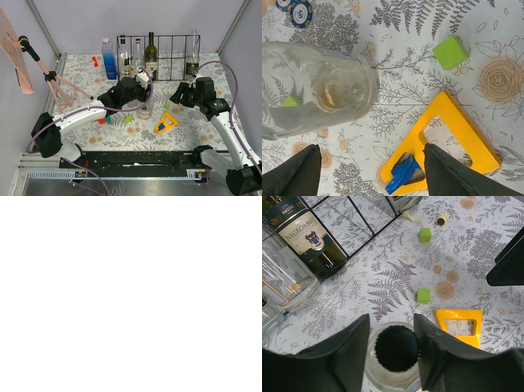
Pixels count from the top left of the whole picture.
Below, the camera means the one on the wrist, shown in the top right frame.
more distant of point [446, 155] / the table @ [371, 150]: The table @ [371, 150]
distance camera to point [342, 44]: 37.5 centimetres
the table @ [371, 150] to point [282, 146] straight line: 16.2 centimetres
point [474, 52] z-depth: 30.6 centimetres
